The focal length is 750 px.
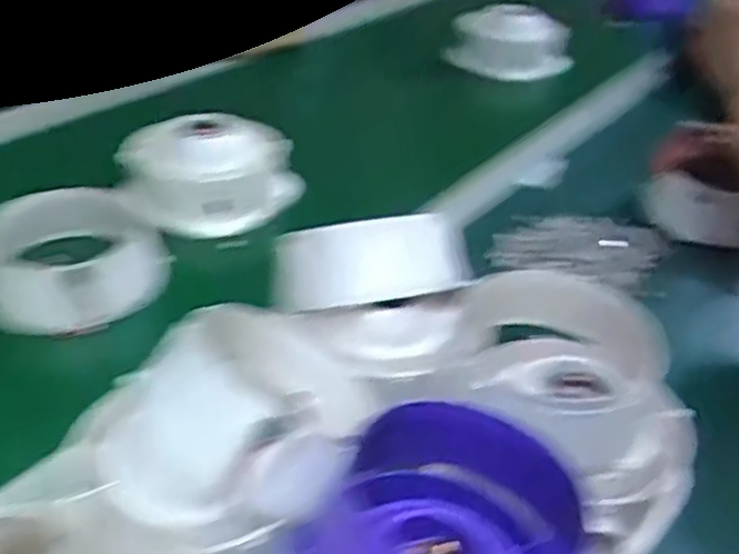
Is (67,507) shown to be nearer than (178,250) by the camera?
Yes

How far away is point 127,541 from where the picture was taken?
1.193 ft

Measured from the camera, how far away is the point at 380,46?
1158mm

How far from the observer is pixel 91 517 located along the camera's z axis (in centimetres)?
36.6

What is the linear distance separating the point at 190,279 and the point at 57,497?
29.5cm

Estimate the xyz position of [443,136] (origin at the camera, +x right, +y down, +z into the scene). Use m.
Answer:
(0.108, -0.206, 1.102)

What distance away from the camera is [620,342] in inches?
17.42

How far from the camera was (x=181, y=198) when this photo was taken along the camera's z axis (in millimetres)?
658

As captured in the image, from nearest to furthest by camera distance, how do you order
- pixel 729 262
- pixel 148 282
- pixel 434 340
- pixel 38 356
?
pixel 434 340 < pixel 148 282 < pixel 729 262 < pixel 38 356

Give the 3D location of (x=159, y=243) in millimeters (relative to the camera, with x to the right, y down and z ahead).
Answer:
(-165, -26, 595)

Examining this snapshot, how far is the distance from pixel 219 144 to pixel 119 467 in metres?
0.359

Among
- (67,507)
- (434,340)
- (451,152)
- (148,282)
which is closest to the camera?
(67,507)

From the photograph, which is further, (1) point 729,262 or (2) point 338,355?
(1) point 729,262

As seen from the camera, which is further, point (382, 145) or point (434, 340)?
point (382, 145)

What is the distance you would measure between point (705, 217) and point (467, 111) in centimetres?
48.9

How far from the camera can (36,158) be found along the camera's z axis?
795mm

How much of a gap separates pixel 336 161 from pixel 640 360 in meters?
0.809

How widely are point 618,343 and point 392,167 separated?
2.439 ft

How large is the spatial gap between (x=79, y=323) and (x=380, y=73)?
719 mm

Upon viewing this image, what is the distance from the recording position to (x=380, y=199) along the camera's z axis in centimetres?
116.6

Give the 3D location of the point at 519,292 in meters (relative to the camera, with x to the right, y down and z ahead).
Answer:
(0.097, 0.010, 0.481)

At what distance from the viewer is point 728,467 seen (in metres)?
0.707

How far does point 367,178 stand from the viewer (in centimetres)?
116.9
